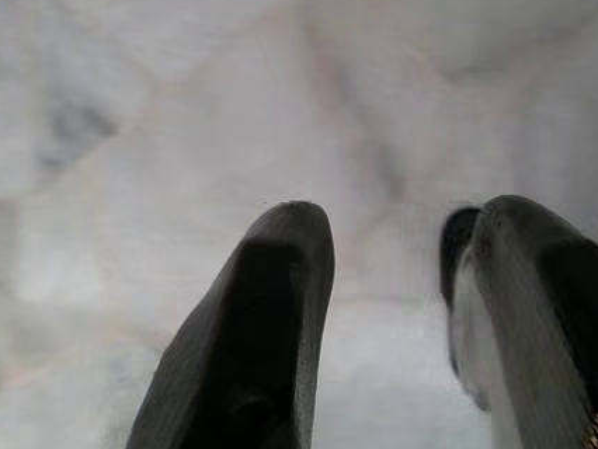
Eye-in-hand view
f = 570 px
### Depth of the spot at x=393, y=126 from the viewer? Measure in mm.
620 mm

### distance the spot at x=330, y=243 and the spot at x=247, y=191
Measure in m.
0.559 m

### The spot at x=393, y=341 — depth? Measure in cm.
63.4 cm

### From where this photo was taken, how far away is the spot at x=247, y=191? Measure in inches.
25.7 in

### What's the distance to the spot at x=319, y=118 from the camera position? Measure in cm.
63.3 cm

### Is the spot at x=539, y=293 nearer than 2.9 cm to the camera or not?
no

